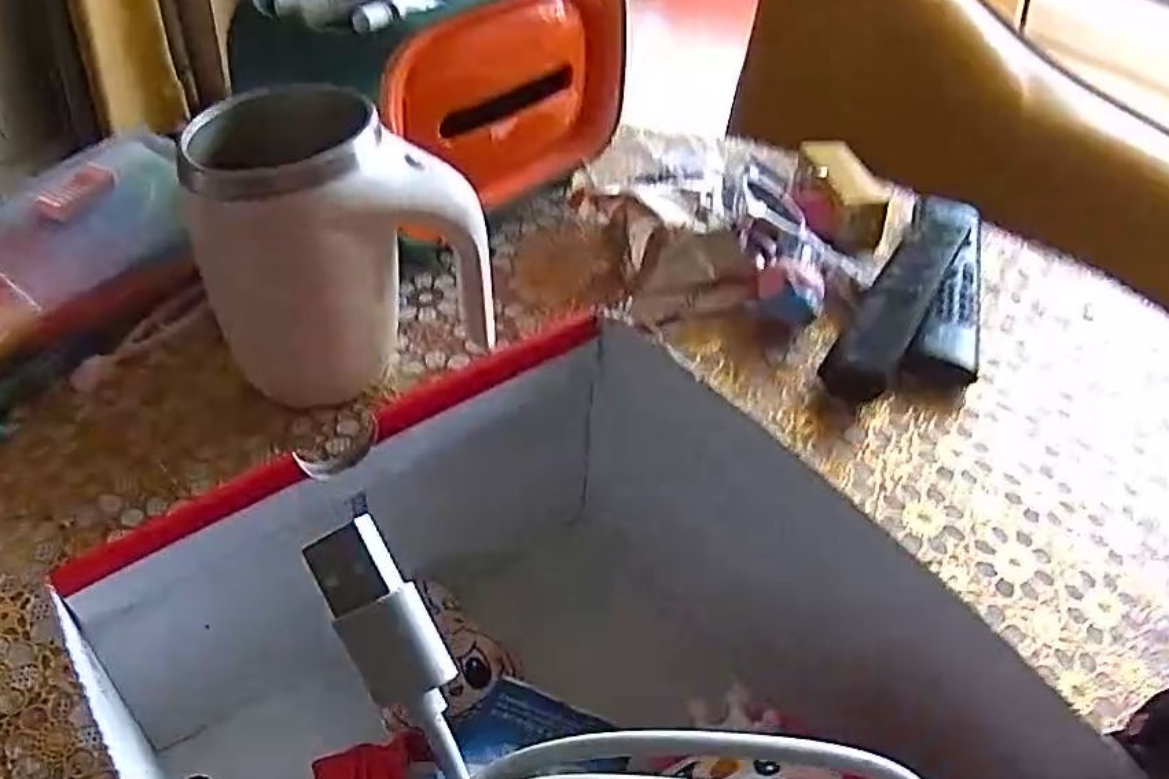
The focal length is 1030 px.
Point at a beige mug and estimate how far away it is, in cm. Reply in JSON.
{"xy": [298, 195], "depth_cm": 39.2}
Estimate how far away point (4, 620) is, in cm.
41.5
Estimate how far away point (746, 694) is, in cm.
37.0
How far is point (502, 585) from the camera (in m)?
0.404
